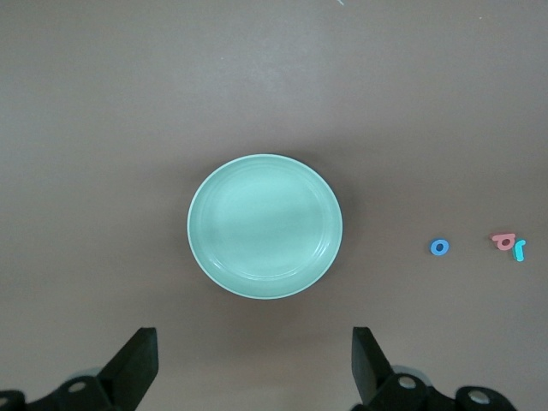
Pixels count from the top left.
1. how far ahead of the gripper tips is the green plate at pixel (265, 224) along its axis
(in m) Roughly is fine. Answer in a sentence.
The along-axis distance from the fingertips to the green plate at pixel (265, 224) works out to 0.28 metres.
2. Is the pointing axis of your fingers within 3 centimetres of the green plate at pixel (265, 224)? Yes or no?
yes
